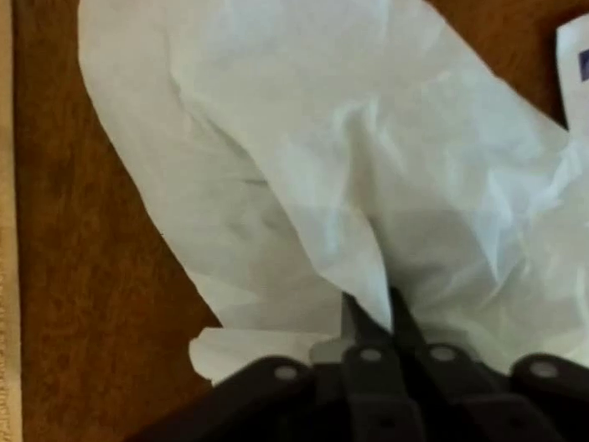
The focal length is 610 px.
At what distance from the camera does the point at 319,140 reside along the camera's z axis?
150 millimetres

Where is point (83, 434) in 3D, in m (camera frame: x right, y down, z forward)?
(-0.081, 0.081, 0.227)

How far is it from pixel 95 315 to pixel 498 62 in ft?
0.49

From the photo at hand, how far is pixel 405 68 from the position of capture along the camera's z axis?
15.2cm

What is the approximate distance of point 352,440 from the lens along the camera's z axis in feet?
0.30

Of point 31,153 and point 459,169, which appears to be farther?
point 31,153

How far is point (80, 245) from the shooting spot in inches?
7.56

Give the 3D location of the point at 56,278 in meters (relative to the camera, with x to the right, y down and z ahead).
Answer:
(-0.078, 0.019, 0.196)

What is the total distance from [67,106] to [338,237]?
0.281 feet

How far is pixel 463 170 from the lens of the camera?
157 mm

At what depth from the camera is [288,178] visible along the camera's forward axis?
15.0 centimetres

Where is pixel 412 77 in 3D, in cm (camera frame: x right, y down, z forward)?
(2.8, -3.5, 15.3)

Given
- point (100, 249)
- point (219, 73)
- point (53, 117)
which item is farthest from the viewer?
point (100, 249)

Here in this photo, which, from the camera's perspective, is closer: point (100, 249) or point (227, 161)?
point (227, 161)

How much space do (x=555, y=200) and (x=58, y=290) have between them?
15.3cm

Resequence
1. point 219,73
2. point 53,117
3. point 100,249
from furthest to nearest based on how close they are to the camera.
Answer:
point 100,249, point 53,117, point 219,73

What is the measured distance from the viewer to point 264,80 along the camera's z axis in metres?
0.15

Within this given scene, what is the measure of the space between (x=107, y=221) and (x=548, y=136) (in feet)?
0.42

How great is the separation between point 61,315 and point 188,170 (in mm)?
78

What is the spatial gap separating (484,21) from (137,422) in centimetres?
18.0

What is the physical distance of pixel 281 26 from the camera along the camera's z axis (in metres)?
0.15

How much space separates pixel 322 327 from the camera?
176mm

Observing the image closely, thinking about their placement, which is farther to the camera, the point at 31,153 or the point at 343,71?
the point at 31,153
